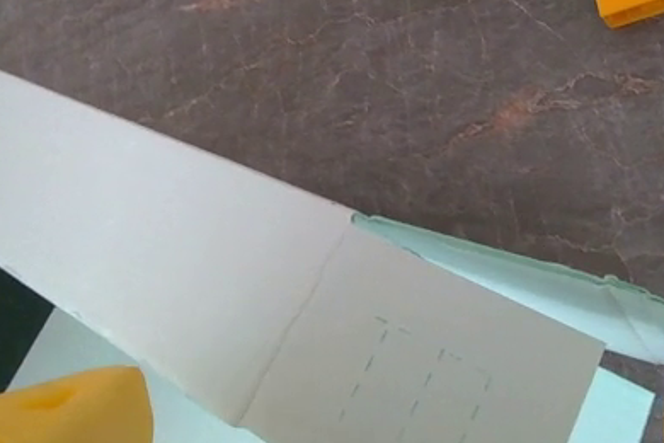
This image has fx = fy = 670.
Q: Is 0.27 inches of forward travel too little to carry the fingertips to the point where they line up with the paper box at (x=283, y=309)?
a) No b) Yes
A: b)
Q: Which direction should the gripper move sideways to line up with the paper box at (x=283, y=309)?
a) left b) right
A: a)
